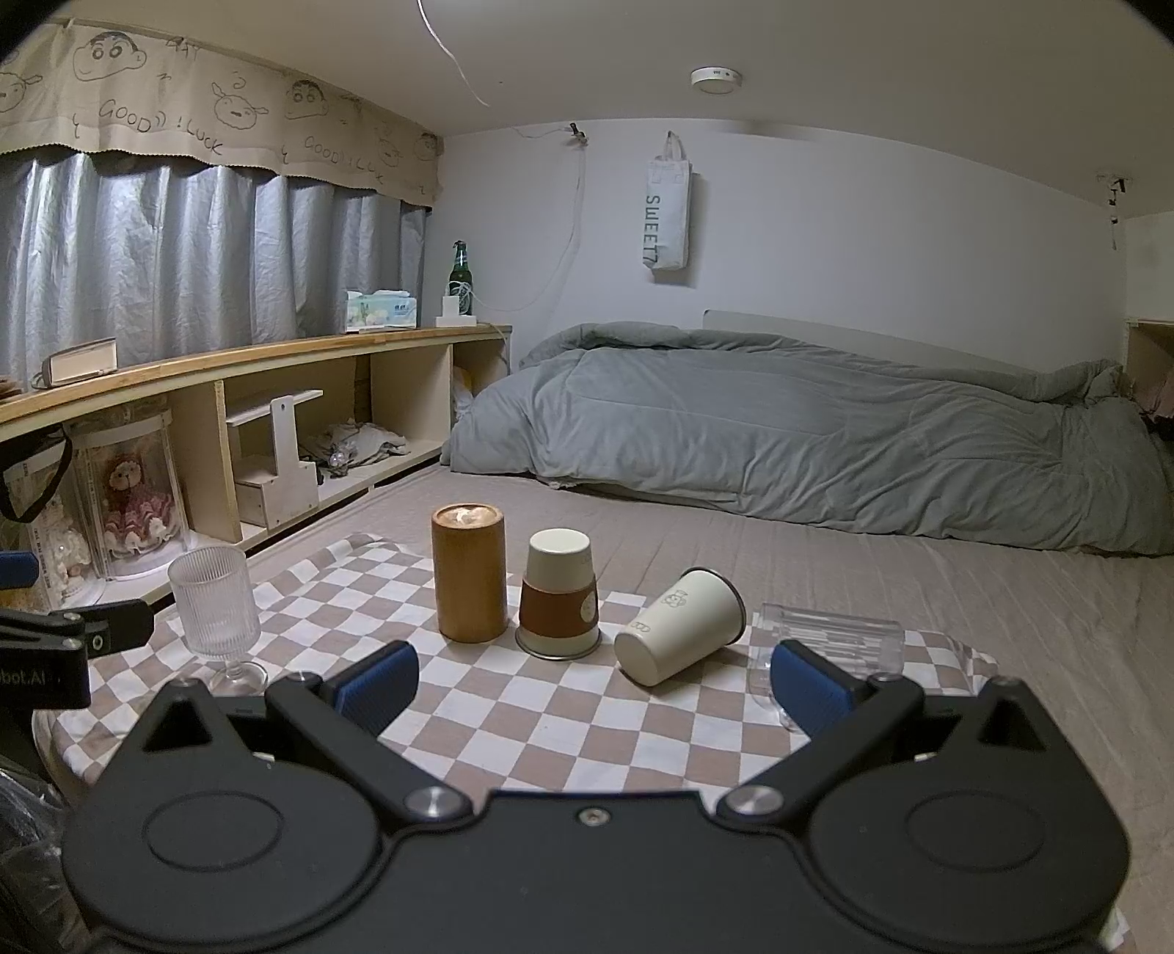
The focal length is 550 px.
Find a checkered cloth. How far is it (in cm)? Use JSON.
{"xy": [495, 717], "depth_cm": 41.1}
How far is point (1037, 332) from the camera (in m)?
1.146
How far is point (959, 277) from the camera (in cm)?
117.9
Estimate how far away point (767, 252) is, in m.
1.309
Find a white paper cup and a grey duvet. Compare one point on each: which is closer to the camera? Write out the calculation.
White paper cup: at (698, 617), depth ≈ 46.5 cm
Grey duvet: at (760, 425), depth ≈ 112.9 cm
Depths: 46.5 < 112.9
Answer: white paper cup
